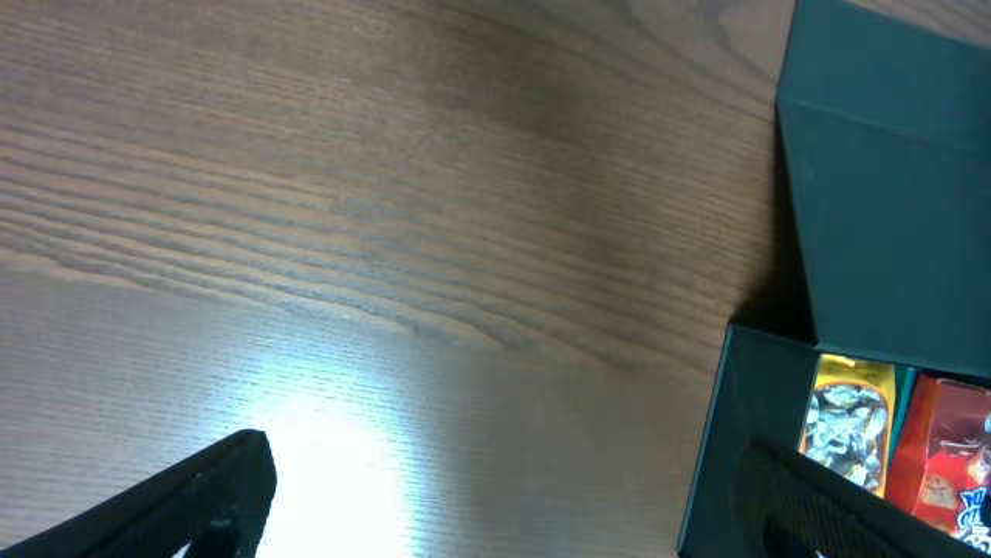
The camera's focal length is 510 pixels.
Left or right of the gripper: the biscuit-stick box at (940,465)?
right
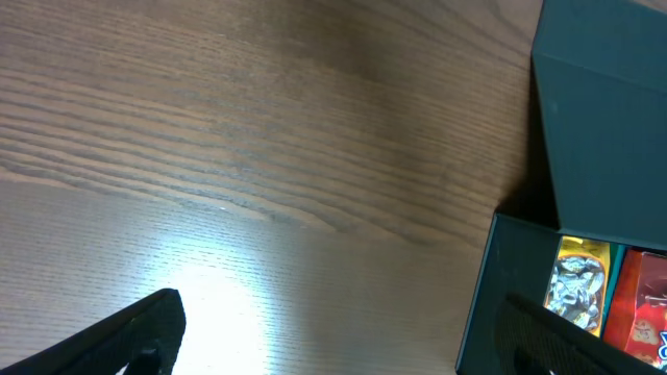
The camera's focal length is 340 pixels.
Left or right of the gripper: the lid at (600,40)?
right
